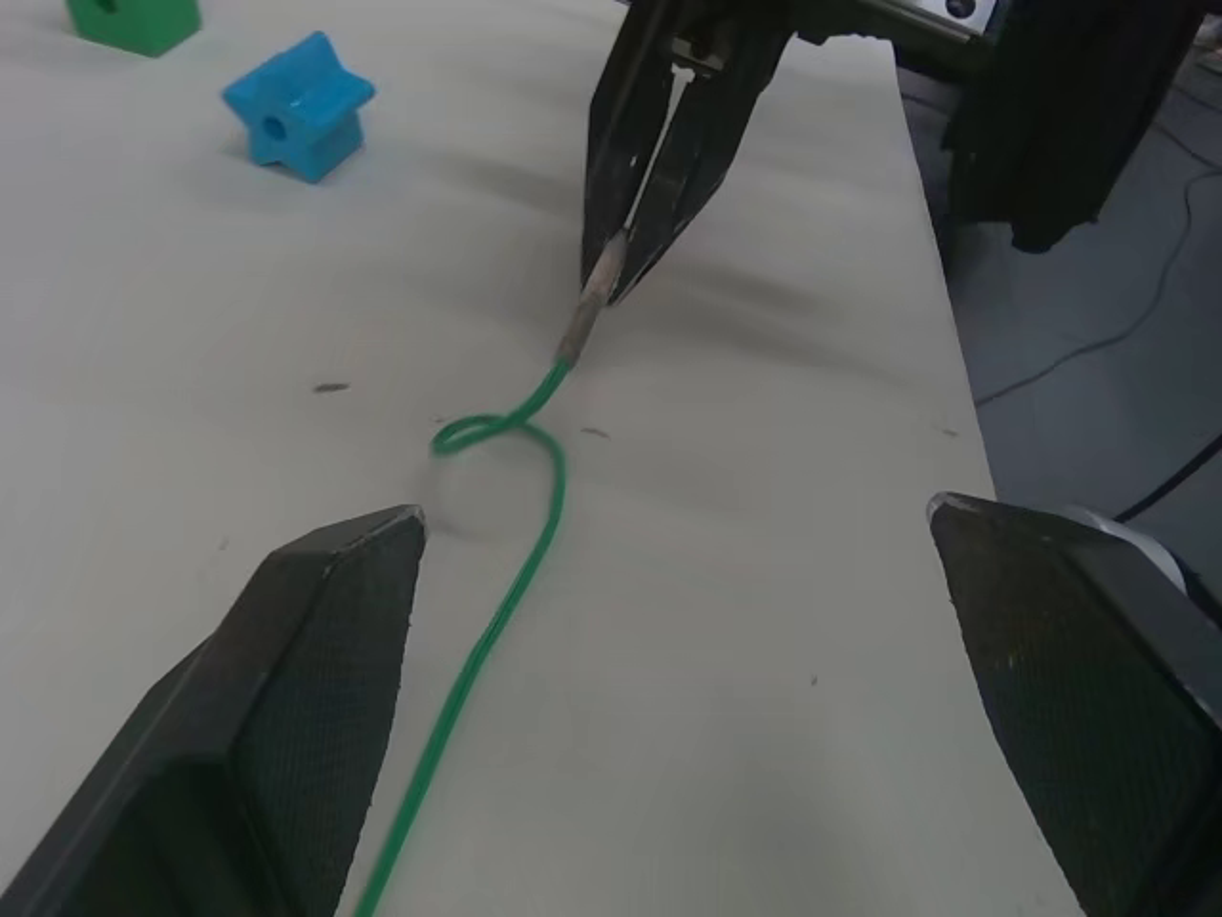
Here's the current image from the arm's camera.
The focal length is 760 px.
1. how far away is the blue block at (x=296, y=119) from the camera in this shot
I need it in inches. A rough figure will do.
8
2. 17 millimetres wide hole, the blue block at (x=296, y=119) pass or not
no
